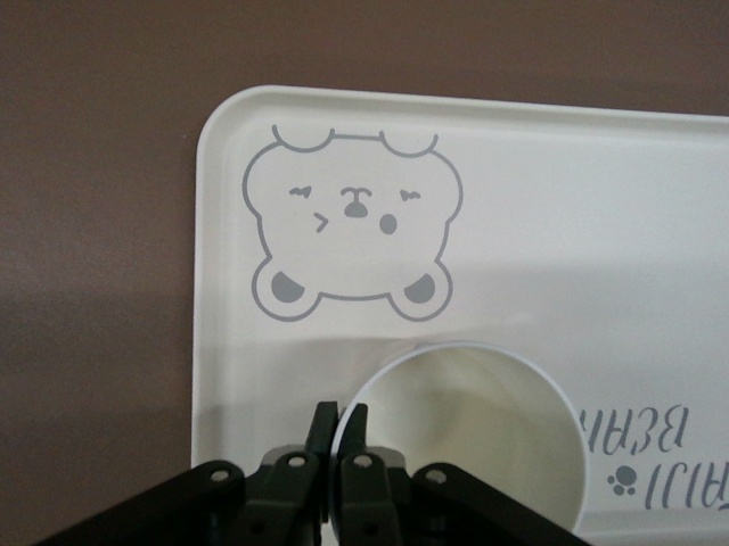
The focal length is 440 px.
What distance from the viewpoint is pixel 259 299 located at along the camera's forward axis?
0.203 m

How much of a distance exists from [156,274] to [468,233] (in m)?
0.147

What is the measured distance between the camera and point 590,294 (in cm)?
22.4

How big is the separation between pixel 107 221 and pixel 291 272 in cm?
8.5

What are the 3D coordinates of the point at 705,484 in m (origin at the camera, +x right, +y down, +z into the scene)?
(0.177, 0.108, 0.230)

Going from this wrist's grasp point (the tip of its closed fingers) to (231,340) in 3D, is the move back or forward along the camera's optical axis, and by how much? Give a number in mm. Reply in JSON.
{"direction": "forward", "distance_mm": 36}

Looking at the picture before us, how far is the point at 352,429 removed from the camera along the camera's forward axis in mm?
140

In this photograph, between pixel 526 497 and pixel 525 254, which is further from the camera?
pixel 525 254

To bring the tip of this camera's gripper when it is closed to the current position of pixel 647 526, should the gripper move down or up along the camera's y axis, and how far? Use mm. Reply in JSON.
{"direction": "down", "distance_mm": 65}

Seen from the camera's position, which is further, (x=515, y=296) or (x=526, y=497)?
(x=515, y=296)

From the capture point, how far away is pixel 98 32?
0.651ft

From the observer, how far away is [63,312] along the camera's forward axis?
0.194m

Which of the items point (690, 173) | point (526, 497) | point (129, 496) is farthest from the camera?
point (690, 173)

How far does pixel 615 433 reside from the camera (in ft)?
0.734

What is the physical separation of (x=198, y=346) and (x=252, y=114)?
0.350 feet

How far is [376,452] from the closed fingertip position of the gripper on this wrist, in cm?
3.6

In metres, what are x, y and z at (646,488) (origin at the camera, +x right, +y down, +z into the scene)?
(0.143, 0.109, 0.226)

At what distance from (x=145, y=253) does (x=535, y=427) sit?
0.608ft

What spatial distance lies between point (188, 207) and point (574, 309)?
194 millimetres

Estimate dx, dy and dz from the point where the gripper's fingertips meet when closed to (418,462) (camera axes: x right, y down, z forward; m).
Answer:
(0.034, 0.025, 0.044)

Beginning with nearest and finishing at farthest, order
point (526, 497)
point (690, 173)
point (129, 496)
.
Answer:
1. point (526, 497)
2. point (129, 496)
3. point (690, 173)

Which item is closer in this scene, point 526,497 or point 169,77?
point 526,497

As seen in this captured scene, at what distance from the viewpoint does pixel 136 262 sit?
198mm

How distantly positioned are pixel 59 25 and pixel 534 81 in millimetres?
225

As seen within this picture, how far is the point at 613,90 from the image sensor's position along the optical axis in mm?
230

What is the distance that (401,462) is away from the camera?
0.129 m

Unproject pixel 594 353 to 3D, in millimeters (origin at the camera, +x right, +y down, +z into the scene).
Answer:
(115, 38, 223)
